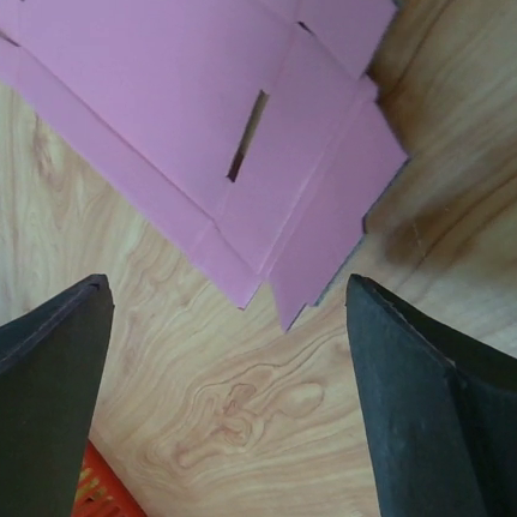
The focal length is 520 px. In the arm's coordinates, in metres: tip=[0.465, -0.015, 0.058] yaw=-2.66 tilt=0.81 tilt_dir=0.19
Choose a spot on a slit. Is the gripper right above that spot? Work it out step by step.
Slit: at (264, 96)
Where the gripper would land: (272, 244)
Gap right in the picture ≈ -0.011 m
Gap up in the picture ≈ 0.044 m
Picture right, in the arm's axes = (cos(yaw), sin(yaw)) = (cos(-2.66), sin(-2.66)) = (-0.886, -0.463)
Picture up, in the arm's axes = (-sin(yaw), cos(yaw)) = (0.463, -0.886)
Move = gap right × picture right + gap up × picture up = -0.011 × (-0.886, -0.463) + 0.044 × (0.463, -0.886) = (0.030, -0.034) m
New position = tip + move = (0.465, -0.015) + (0.030, -0.034) = (0.495, -0.049) m
Distance to move = √(0.030² + (-0.034)²) = 0.045 m
Lined up (within 0.02 m)? 0.045 ≥ 0.02, so no
